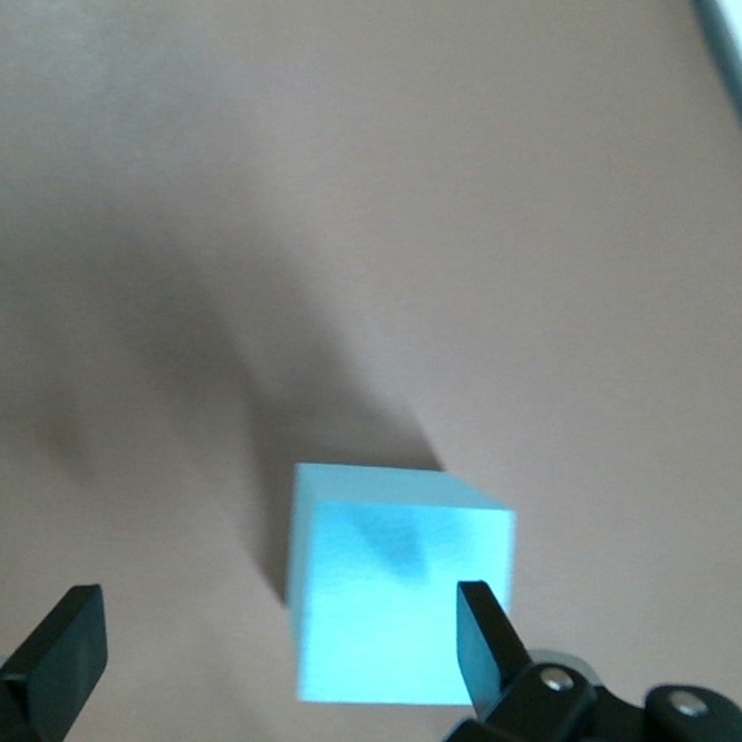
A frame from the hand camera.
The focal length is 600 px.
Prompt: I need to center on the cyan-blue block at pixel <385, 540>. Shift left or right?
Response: right

